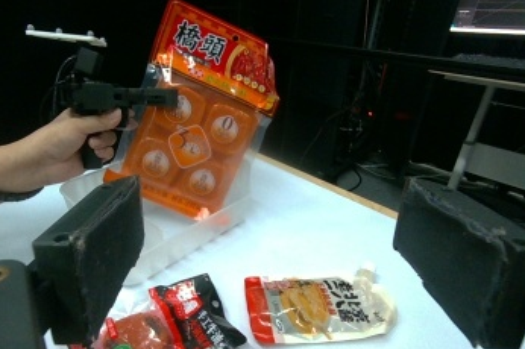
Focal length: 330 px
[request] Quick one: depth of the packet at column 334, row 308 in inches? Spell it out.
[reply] Fourteen inches
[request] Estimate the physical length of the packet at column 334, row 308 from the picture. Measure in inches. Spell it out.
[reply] Six inches
